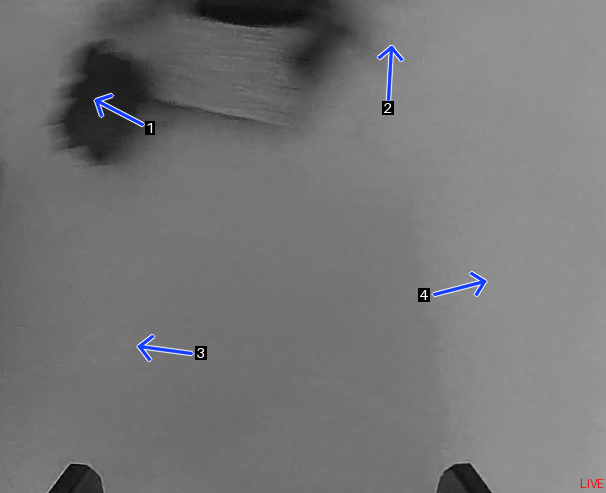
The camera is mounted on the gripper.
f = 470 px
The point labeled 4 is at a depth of 19 centimetres.
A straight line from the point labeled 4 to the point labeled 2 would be 10 centimetres long.
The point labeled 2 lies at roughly 18 centimetres from the camera.
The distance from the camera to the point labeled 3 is 20 centimetres.
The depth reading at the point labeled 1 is 18 centimetres.
